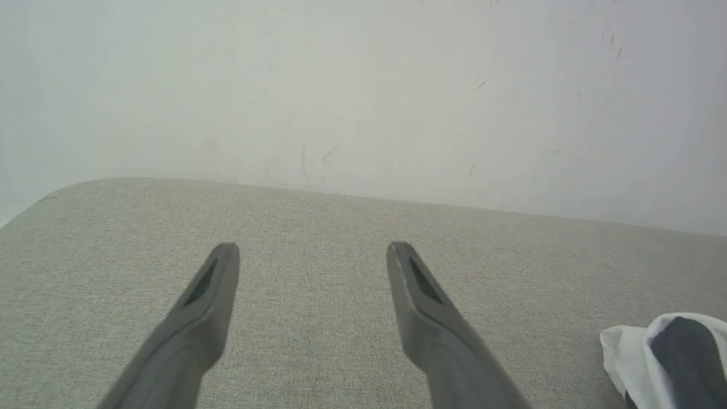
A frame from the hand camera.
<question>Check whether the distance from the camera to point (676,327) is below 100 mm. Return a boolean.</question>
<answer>False</answer>
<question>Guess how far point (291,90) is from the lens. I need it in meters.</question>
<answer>0.530 m.</answer>
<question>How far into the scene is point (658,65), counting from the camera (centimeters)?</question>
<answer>56.1 cm.</answer>
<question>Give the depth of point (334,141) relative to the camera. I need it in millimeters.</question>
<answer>575 mm.</answer>
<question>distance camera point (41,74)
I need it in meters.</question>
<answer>0.480 m.</answer>
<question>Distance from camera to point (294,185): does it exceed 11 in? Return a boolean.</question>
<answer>True</answer>
